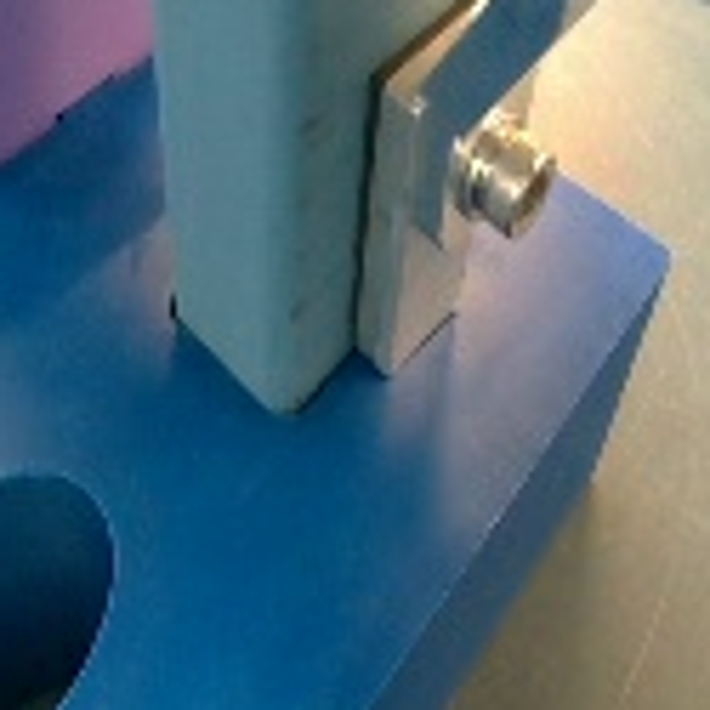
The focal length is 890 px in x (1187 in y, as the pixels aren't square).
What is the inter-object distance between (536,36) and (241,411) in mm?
64

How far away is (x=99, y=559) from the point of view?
5.41 inches

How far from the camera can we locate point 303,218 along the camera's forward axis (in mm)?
128

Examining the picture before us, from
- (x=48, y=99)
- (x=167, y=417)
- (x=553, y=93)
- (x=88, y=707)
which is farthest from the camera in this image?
(x=553, y=93)

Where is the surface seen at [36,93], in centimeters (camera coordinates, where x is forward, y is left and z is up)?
(16.5, 6.0, 3.7)

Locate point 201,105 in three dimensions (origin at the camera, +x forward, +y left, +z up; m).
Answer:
(0.127, 0.022, 0.027)

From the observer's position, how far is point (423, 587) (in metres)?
0.129

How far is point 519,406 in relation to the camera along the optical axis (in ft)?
0.519

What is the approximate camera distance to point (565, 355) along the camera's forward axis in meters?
0.166

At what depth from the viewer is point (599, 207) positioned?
0.188 m

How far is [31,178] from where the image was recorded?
0.536ft

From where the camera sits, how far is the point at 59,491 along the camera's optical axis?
13.1cm

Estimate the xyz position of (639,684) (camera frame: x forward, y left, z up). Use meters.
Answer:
(0.179, -0.056, -0.049)

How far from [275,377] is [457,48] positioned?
0.157 ft

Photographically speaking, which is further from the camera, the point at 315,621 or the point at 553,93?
the point at 553,93

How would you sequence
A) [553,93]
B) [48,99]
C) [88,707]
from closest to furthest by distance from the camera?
[88,707]
[48,99]
[553,93]

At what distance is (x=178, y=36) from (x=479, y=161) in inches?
1.74

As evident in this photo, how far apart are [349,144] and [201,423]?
0.043 metres

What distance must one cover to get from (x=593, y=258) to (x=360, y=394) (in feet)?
0.183

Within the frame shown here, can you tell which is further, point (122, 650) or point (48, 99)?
point (48, 99)

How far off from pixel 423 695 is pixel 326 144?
0.069 metres

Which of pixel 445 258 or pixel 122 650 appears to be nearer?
pixel 122 650

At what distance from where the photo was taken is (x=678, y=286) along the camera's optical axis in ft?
0.785
